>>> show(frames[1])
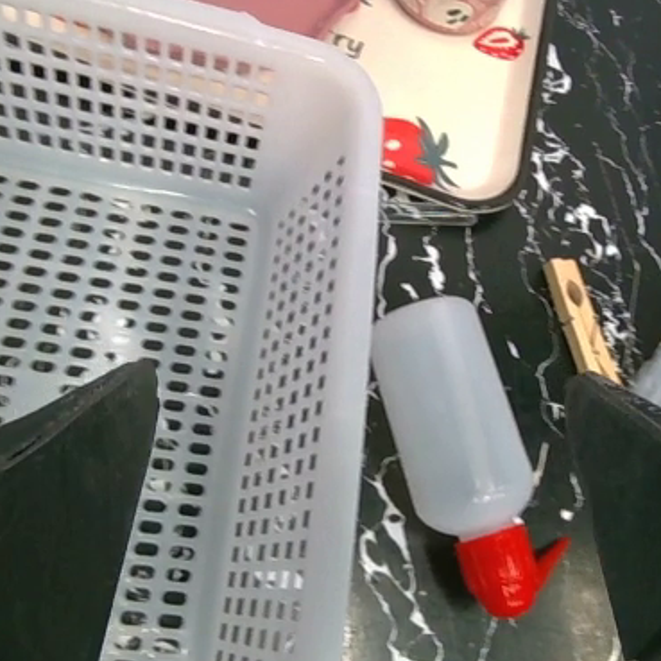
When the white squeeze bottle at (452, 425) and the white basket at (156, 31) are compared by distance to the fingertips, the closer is the white squeeze bottle.
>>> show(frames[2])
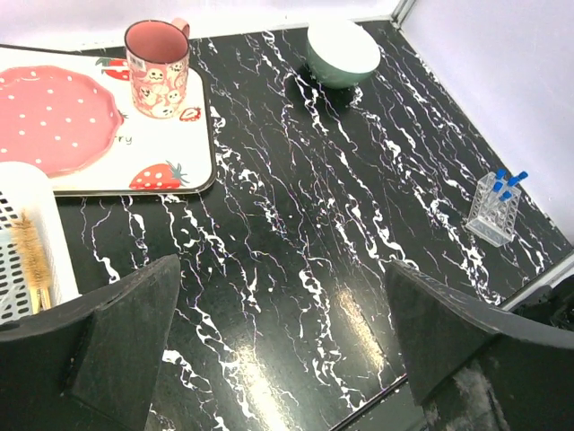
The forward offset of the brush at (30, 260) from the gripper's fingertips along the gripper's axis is 13.4 centimeters.
